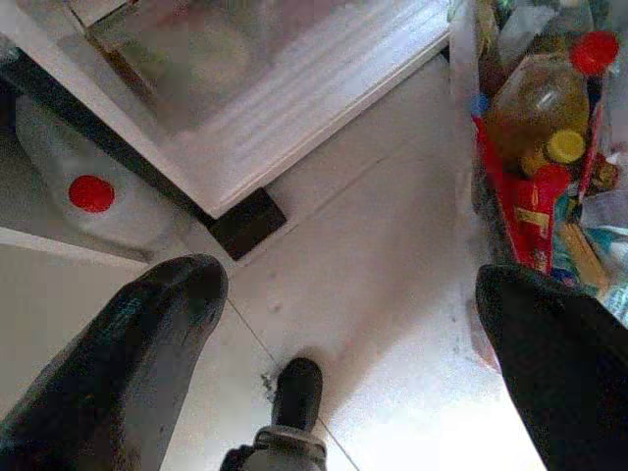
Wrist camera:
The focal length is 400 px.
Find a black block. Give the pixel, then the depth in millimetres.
[245, 221], 629 mm
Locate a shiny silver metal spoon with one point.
I'd need a view that shows the shiny silver metal spoon, and this one doesn't.
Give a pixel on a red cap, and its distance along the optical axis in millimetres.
[94, 196], 439 mm
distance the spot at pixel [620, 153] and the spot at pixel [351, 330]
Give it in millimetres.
Around 417 mm, point to point.
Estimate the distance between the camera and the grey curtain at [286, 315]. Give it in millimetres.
I can't answer that: there isn't a grey curtain in the photo.
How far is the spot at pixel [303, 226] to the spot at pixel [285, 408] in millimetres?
Around 277 mm, point to point.
